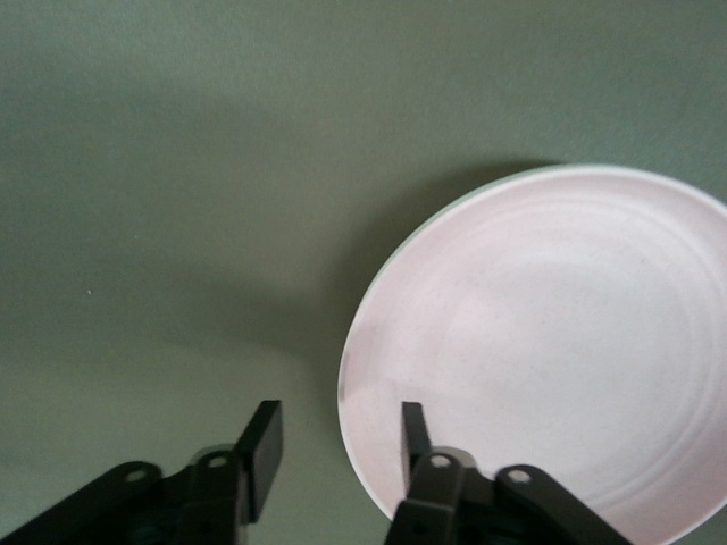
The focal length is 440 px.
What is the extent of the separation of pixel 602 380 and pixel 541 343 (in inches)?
1.55

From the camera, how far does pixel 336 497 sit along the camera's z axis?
0.25 m

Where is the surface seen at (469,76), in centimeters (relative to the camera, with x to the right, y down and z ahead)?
(4.4, -8.7, 19.0)

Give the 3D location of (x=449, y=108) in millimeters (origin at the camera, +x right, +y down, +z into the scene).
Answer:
(36, -74, 193)

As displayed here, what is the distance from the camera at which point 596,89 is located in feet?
0.62

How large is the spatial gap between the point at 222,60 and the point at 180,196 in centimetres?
6.3

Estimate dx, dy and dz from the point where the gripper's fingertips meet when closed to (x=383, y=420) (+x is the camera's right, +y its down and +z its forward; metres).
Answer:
(0.018, 0.007, 0.047)

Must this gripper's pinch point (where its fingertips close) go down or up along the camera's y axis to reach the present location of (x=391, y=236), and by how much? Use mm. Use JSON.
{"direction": "up", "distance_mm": 82}

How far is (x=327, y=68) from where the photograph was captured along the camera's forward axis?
18.9cm

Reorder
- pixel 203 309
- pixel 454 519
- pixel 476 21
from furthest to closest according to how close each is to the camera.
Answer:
pixel 203 309
pixel 476 21
pixel 454 519

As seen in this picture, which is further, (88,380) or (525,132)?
(88,380)

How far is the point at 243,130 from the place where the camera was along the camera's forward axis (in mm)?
196

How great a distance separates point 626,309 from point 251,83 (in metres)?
0.20

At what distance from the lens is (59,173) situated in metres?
0.20

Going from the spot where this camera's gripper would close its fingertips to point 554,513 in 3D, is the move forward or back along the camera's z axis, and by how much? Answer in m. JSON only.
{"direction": "back", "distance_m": 0.069}

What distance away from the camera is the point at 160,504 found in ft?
0.35

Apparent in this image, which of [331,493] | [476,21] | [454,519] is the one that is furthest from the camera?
[331,493]

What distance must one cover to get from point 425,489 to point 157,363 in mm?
175

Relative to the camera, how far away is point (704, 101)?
7.54 inches

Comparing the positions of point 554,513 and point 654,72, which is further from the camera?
point 654,72

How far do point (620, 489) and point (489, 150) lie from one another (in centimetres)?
19.1

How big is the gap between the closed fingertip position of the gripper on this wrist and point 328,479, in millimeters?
100

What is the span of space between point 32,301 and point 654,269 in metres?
0.30

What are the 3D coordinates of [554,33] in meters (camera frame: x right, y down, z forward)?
(0.079, -0.103, 0.185)

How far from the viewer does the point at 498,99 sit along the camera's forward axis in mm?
192

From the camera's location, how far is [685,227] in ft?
0.59

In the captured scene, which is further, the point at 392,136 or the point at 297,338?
the point at 297,338
